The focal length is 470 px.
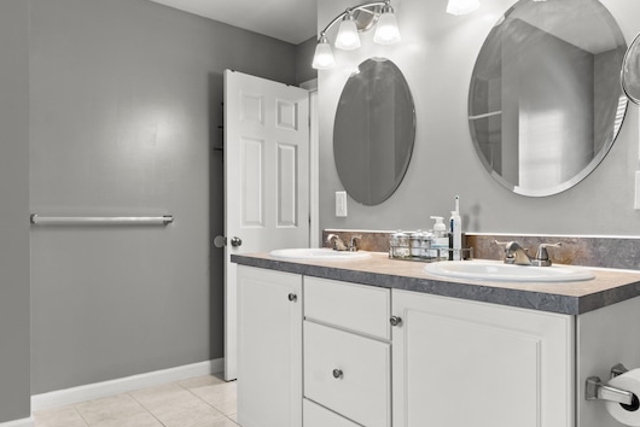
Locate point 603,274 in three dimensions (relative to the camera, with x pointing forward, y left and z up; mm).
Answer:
(1340, -812, -175)

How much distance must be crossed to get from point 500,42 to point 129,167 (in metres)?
2.14

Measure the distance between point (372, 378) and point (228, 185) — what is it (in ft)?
5.92

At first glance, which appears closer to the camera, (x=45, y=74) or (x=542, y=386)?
(x=542, y=386)

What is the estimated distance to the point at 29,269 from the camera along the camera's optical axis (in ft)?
7.48

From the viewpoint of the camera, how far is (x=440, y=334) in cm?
127

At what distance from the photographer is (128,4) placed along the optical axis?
112 inches

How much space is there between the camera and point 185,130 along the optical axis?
3.05m

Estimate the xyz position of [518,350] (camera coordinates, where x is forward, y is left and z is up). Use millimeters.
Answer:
(1094, -462, -318)

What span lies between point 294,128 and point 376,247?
1.41 meters

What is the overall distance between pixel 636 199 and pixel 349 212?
1.31 metres

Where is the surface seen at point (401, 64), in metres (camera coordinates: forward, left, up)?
(2.15, -0.37, 0.68)

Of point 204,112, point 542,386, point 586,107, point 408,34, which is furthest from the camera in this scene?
point 204,112

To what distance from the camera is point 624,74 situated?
4.35 ft

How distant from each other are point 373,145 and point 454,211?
0.60 m

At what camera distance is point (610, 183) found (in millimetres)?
1445

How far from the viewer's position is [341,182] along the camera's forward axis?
247cm

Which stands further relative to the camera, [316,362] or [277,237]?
[277,237]

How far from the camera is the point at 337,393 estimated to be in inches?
63.5

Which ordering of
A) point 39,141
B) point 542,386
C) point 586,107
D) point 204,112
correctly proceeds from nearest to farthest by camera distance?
point 542,386
point 586,107
point 39,141
point 204,112

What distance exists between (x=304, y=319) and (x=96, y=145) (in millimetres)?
1740

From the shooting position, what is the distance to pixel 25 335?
2.23 m

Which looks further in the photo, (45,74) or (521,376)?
(45,74)
